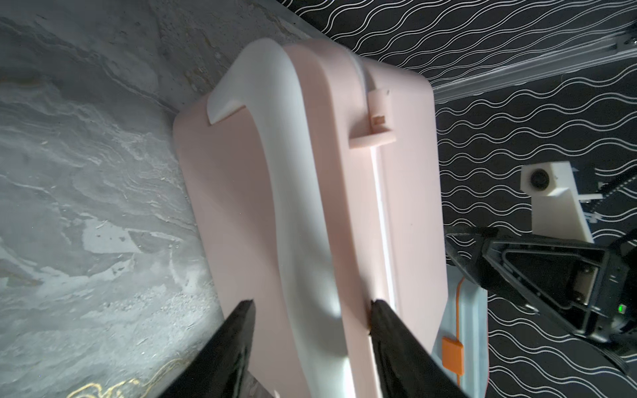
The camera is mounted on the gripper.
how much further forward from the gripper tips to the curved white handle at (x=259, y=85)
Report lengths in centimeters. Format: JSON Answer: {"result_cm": 3.9}
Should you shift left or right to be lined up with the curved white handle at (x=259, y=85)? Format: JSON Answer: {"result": "left"}
